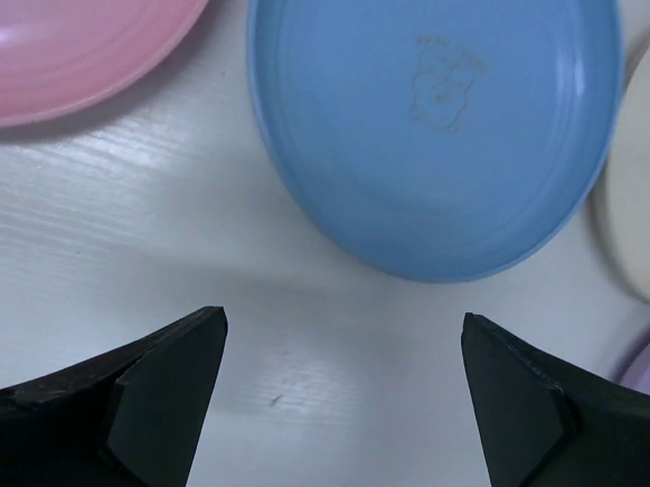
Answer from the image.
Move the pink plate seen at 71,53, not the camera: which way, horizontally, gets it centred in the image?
Right
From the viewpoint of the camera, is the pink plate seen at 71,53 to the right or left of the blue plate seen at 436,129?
Left
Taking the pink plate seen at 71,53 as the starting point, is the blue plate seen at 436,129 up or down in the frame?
Down
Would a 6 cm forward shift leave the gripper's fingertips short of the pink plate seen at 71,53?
Yes
